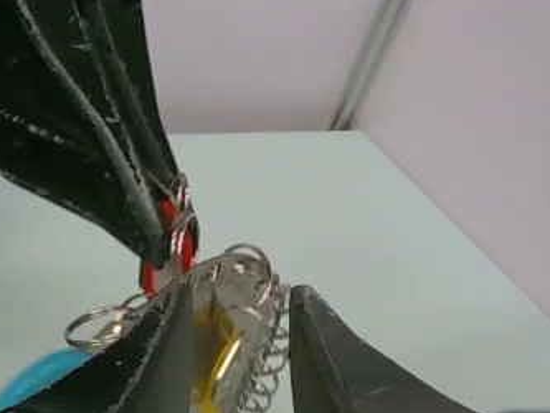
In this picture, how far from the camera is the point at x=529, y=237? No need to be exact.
Depth: 33 in.
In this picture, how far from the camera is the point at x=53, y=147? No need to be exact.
Depth: 8 in.
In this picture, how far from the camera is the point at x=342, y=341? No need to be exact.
Depth: 4 in.
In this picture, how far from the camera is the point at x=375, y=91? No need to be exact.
Depth: 41 in.
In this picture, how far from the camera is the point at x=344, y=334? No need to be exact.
Depth: 4 in.
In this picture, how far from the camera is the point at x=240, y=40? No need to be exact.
Depth: 35 in.
